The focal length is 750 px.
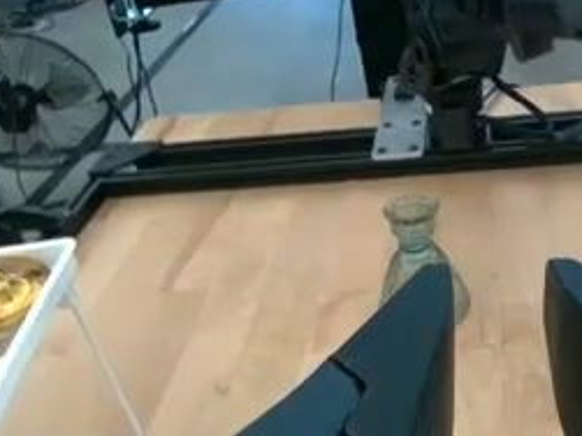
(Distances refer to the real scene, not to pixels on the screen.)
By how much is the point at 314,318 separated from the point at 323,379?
1.679ft

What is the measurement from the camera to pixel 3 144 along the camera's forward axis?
8.697ft

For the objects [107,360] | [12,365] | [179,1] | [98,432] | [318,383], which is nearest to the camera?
[318,383]

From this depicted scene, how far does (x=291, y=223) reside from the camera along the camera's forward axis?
2.290 ft

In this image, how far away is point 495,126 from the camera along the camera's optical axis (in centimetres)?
72.5

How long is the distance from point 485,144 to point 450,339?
0.651m

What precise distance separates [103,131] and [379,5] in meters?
1.786

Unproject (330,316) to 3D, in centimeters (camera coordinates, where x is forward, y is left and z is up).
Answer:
(57.9, -3.2, -7.4)

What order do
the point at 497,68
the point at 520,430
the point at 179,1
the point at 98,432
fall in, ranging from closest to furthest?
1. the point at 520,430
2. the point at 98,432
3. the point at 497,68
4. the point at 179,1

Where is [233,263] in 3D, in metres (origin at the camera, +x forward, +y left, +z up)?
(0.665, 0.046, -0.037)

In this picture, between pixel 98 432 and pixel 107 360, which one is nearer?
pixel 98 432

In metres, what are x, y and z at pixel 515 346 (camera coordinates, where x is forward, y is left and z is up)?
(0.508, -0.156, -0.089)

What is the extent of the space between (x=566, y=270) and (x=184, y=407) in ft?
1.538

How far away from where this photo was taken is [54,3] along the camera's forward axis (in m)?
4.531

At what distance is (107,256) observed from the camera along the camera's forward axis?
714 millimetres

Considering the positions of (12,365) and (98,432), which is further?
(98,432)

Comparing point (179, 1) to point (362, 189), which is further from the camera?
point (179, 1)

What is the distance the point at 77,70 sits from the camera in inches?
100.72

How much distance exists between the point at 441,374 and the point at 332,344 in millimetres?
480

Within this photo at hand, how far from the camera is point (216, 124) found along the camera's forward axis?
35.49 inches

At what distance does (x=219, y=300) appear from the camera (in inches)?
24.65

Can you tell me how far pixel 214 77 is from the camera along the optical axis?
328.0cm

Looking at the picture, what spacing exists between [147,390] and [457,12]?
0.361 metres
